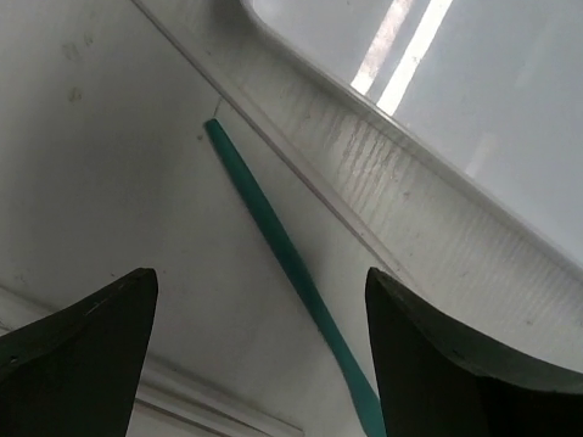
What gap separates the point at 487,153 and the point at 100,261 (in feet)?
0.519

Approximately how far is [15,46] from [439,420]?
7.08 inches

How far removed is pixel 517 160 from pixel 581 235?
4.4cm

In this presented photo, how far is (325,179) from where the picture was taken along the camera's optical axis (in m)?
0.186

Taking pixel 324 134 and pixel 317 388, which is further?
pixel 317 388

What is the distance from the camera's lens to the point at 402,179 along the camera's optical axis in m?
0.187

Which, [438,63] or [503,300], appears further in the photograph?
[503,300]

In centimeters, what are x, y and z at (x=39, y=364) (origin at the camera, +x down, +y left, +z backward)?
(2.4, 4.1, -7.6)

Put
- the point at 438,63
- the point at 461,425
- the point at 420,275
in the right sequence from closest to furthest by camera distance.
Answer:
the point at 461,425 → the point at 438,63 → the point at 420,275

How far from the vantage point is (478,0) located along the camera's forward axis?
0.171 metres

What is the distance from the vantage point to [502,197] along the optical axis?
190 mm

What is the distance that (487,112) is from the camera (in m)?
0.181

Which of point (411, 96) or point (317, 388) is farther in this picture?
point (317, 388)

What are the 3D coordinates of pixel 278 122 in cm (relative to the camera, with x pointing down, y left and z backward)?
(-3.6, 0.5, -17.9)

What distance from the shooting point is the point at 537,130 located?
0.603 feet

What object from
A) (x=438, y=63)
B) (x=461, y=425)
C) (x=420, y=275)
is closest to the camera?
(x=461, y=425)

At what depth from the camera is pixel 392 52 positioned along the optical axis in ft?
0.570

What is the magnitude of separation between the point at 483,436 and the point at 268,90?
140 millimetres

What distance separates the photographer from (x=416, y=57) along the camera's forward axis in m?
0.175

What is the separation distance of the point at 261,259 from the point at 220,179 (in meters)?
0.036

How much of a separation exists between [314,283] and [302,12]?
0.338 ft

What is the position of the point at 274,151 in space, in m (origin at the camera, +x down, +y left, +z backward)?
(-0.025, 0.007, -0.182)

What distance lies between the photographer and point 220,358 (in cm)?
20.4
